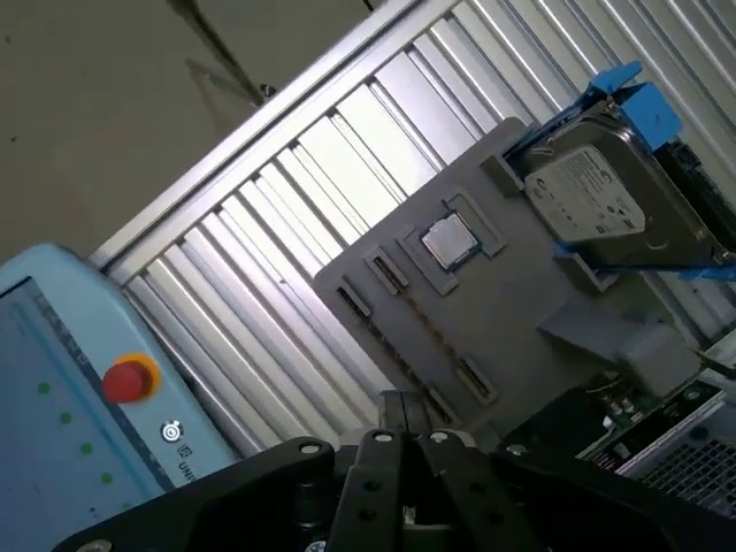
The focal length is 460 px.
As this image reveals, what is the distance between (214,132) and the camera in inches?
43.38

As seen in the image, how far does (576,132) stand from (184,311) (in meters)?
0.307

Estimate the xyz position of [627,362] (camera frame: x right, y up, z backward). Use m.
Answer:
(0.132, -0.041, -0.229)

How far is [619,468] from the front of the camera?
12.63 inches

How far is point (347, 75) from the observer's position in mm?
355

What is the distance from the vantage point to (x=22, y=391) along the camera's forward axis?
0.340 metres

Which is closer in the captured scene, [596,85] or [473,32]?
[596,85]

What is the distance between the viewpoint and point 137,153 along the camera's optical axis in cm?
110.0

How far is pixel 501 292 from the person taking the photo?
359 mm

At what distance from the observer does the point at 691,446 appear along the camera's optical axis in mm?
297

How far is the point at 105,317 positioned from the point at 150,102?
95.0 centimetres

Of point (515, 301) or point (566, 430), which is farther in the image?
point (515, 301)

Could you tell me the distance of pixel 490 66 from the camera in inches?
14.09

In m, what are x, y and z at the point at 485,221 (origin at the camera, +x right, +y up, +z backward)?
(0.089, 0.046, -0.345)

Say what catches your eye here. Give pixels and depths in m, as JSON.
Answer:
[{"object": "blue bracket", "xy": [652, 116], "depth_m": 0.202}, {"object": "small square processor chip", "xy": [445, 238], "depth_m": 0.345}, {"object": "grey parts holder", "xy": [505, 298], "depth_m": 0.359}, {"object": "red button", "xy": [129, 377], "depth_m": 0.316}]

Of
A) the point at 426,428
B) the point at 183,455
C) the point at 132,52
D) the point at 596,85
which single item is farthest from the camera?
the point at 132,52

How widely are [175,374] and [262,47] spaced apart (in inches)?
38.62

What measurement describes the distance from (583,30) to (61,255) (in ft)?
1.422
